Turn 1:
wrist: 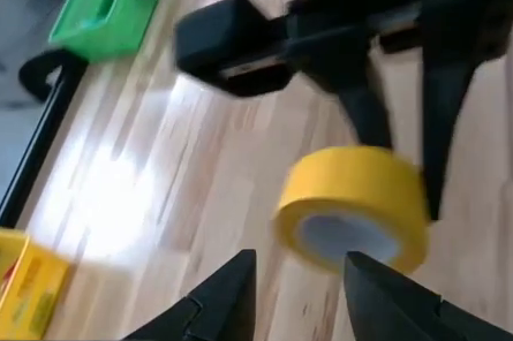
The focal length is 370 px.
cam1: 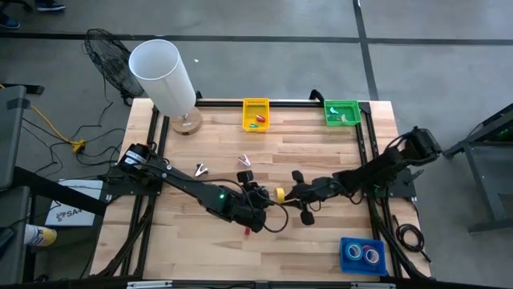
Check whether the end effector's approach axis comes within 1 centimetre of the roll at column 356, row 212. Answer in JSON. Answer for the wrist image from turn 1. {"value": false}
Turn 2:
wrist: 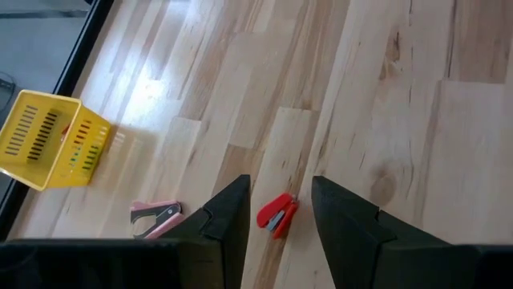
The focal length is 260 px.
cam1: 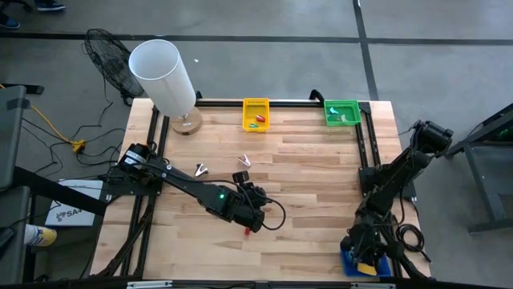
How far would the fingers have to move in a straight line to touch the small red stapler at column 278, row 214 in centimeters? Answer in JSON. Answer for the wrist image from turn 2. {"value_cm": 12.0}
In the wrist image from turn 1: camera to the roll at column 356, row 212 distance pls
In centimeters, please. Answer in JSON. {"value_cm": 12.9}
